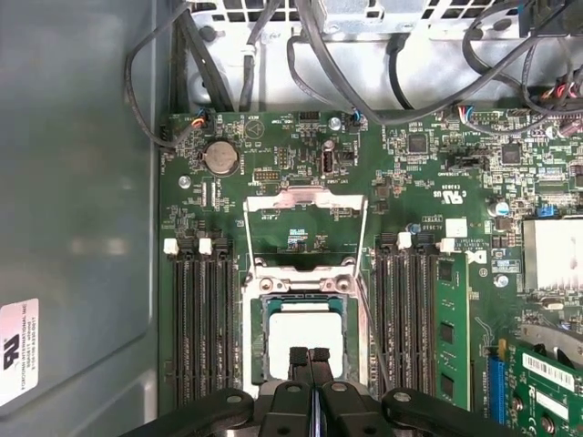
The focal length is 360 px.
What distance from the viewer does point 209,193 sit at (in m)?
0.23

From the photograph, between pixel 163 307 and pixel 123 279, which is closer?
pixel 123 279

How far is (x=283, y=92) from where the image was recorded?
243mm

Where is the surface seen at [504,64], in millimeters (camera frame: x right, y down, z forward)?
(124, -92, 207)

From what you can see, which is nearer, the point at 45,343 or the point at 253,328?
the point at 45,343

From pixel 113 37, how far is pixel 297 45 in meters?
0.12

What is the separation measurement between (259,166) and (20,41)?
13.3 centimetres

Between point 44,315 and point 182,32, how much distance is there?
0.19 m

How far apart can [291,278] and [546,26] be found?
0.18 meters

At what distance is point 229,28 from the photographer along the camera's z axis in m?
0.24

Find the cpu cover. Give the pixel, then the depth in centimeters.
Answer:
[305, 194], 22.0 centimeters

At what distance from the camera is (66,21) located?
140 millimetres

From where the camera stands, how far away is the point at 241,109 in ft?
0.79

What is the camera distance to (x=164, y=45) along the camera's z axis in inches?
9.29

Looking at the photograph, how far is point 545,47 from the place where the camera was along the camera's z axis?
0.24 metres

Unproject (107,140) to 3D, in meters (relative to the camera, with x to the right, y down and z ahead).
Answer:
(-0.086, -0.039, 0.170)

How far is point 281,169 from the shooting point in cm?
22.6

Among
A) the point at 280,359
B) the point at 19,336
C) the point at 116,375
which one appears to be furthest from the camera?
the point at 280,359
